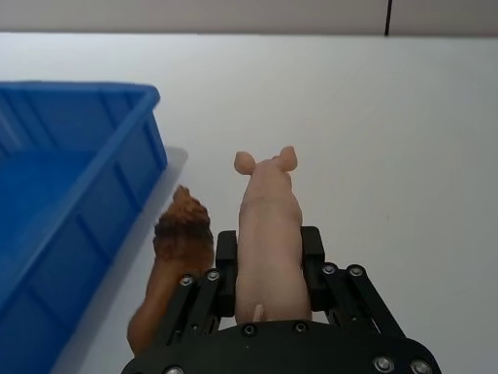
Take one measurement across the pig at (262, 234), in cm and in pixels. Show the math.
Real span ≈ 2.6 cm
Endpoints: (239, 236), (300, 232)
Apparent span = sqrt((300 - 239)^2 + (236 - 232)^2) = 61 px
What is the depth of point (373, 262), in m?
0.250
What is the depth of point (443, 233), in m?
0.261
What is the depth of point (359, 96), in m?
0.388
